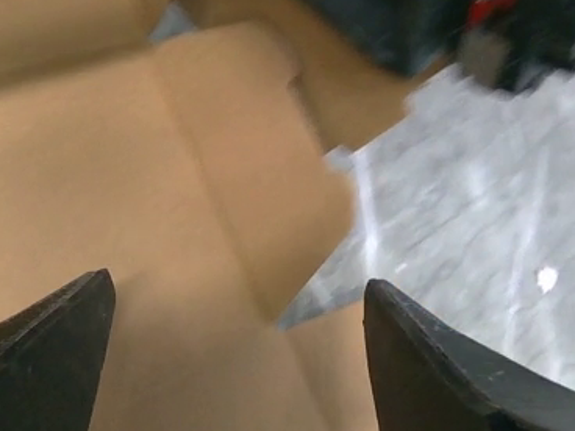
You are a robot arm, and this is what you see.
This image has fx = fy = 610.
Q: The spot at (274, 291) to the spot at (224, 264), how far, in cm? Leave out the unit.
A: 1.8
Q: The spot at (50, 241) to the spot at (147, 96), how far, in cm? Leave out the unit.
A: 5.5
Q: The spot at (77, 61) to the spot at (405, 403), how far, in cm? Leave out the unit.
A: 13.9
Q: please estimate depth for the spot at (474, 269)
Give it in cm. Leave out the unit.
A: 23.2
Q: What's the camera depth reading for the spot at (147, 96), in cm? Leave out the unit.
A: 19.1
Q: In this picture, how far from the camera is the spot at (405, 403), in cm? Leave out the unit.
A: 10.9
